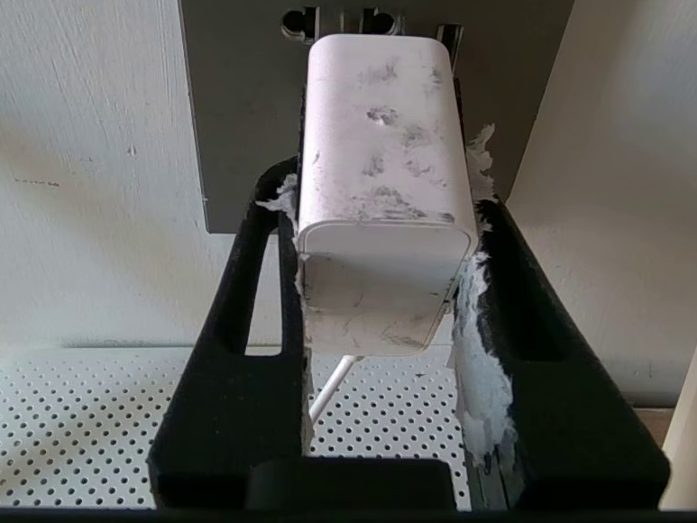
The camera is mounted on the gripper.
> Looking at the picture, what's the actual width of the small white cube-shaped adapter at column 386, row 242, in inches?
1.1 inches
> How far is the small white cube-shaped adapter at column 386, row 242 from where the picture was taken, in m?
0.099 meters
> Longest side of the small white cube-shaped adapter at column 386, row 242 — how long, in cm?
6.6 centimeters
